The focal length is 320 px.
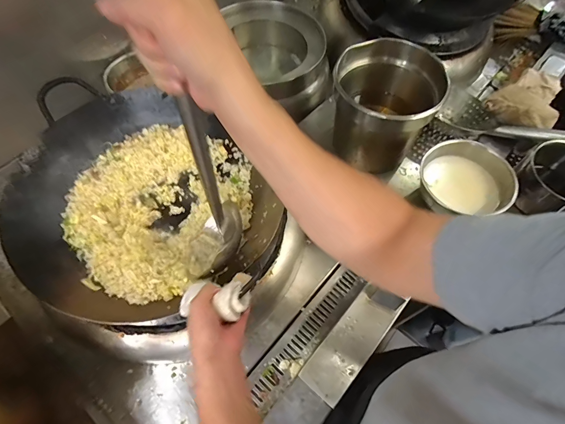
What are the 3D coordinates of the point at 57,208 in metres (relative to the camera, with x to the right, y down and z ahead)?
(-0.382, -0.006, 0.577)

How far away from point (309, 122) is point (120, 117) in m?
0.45

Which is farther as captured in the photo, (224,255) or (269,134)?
(224,255)

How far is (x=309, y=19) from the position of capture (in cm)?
80.0

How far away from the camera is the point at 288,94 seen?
816mm

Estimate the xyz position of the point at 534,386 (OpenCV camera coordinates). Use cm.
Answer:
(15.3, 10.6, 18.2)

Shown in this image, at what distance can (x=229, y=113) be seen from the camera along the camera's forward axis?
0.848ft

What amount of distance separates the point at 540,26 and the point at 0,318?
1467 millimetres

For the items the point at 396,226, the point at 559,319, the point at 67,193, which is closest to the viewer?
the point at 559,319

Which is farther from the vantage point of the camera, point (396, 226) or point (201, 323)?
point (201, 323)

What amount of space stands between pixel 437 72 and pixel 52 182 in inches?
29.36

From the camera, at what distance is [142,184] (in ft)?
2.11

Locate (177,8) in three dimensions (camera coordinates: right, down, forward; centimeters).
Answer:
(-6.8, -13.3, 21.5)

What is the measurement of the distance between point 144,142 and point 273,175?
450 mm

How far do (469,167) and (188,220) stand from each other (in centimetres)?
58.8

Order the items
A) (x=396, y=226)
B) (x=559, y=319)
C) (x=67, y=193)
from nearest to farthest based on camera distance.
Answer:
1. (x=559, y=319)
2. (x=396, y=226)
3. (x=67, y=193)

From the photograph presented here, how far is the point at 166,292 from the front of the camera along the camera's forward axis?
512 mm

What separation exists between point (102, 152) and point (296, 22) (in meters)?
0.55

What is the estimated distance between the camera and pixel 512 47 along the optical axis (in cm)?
91.4

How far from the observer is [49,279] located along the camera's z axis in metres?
0.50

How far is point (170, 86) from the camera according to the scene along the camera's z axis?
26.6 centimetres

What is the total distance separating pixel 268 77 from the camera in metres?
0.86

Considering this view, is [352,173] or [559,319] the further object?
[352,173]
